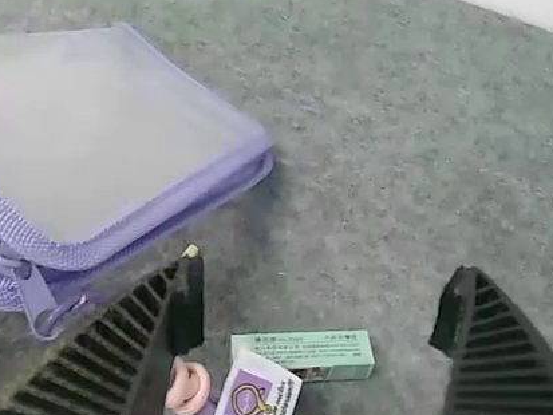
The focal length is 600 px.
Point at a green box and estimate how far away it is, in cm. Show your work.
Pixel: (301, 354)
Opposite edges: (302, 330), (304, 380)
Size in pixels = sqrt((304 - 302)**2 + (380 - 330)**2) = 50 px
True size ~ 2.0 cm
Depth = focal length * true size / size in pixels = 600 * 2.0 / 50 = 24.0 cm
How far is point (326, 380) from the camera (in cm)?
26.1
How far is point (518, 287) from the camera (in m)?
0.299
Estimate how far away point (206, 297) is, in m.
0.284
